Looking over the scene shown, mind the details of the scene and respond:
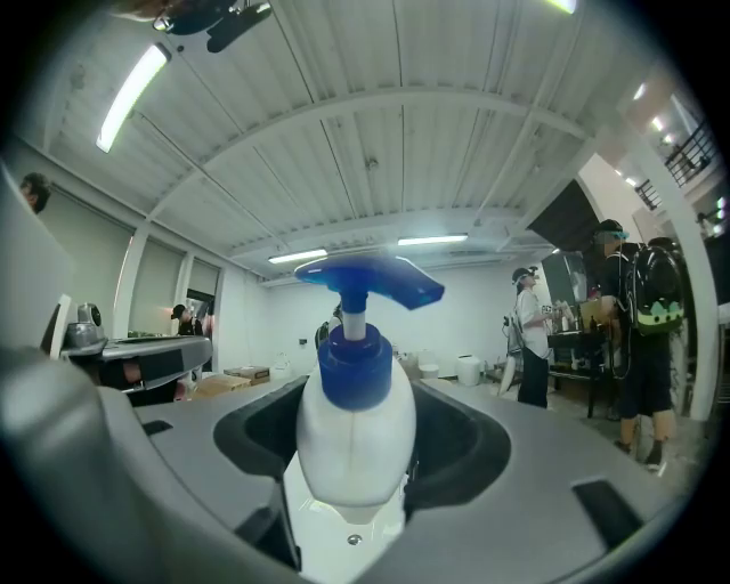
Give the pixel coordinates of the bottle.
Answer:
[355, 438]

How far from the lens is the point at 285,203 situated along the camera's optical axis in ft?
6.747

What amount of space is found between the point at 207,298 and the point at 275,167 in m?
2.818

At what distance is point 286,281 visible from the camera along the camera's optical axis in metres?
3.835

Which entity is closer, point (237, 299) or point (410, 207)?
point (410, 207)

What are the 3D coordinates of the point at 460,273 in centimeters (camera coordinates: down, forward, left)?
(-47.7, 354.4, -217.0)

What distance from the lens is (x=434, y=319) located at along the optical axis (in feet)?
11.265

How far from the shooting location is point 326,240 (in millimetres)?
3061

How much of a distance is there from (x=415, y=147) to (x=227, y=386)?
2968mm

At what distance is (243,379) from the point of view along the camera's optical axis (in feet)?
5.103

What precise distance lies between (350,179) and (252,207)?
140.8 cm

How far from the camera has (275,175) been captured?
1.595m

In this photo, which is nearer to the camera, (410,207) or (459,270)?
(410,207)

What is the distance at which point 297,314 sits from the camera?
13.149 feet

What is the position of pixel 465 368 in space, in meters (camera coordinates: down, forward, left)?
(1.380, 2.775, -1.903)

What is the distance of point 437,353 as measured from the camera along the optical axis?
10.766 feet

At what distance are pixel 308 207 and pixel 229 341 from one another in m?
2.983

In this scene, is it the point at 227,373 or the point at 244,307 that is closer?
the point at 227,373
